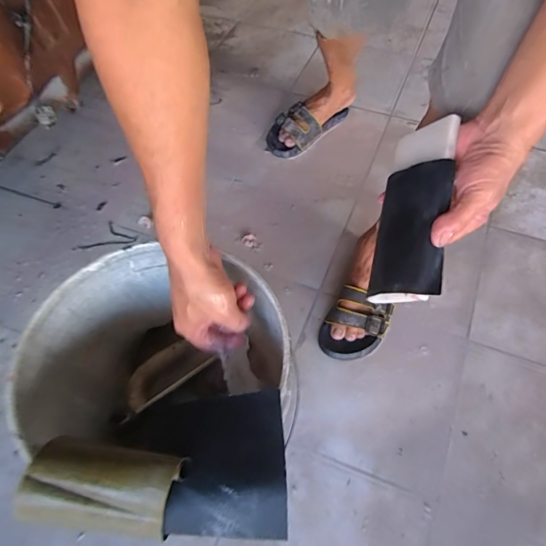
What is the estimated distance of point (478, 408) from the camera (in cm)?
70.7

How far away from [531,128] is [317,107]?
72.8 centimetres

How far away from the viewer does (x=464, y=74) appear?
1.455 ft

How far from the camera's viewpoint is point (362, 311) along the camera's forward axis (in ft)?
2.510

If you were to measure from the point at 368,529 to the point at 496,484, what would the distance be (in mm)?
214

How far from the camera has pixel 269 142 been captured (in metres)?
1.064

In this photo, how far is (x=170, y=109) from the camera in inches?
13.47

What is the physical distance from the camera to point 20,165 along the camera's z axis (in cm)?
105.8

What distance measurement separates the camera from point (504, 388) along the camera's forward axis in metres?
0.716

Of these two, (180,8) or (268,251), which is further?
(268,251)

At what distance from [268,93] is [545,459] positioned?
1.059 m

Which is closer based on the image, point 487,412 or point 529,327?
point 487,412

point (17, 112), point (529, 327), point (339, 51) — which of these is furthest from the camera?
point (339, 51)

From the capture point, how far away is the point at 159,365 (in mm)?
652

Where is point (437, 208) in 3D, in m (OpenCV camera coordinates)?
(0.158, -0.062, 0.403)

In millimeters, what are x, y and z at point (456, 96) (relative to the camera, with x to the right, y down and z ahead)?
(199, -191, 457)

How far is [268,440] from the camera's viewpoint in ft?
1.289

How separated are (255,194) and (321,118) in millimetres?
264

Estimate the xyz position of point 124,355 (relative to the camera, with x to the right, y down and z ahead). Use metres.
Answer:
(-0.230, 0.128, 0.655)

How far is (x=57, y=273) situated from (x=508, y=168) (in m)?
0.861

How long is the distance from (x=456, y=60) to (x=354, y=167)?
0.595 m

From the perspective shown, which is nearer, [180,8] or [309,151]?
[180,8]

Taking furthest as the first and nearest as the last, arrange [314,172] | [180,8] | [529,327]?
1. [314,172]
2. [529,327]
3. [180,8]
